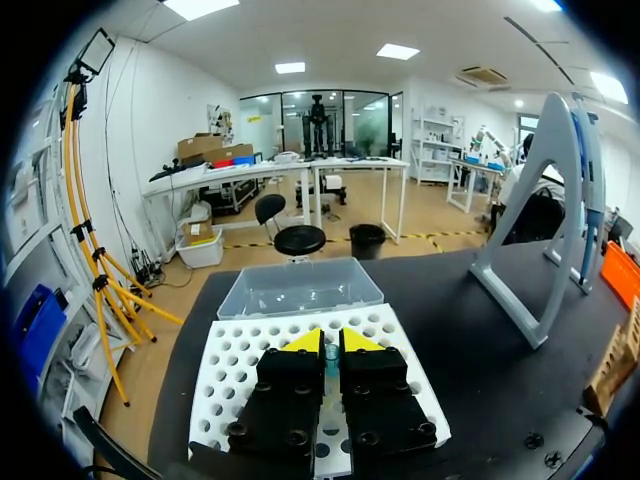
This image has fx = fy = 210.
how far away is the white perforated tip rack at (240, 371) from the camera in this shot
(Unit: meters)
Answer: ~0.10 meters
how far away is the spot at (286, 326) from the camera in this shot
(Unit: meters)
Answer: ~0.13 meters
how far away is the spot at (335, 115) from the camera in this shot
(Unit: meters)
Answer: ~4.77 meters
how far away is the spot at (355, 125) from the camera in this shot
(Unit: meters)
Answer: ~4.96 meters
how far away is the spot at (357, 182) from the camera in this shot
(Unit: meters)
Answer: ~4.11 meters
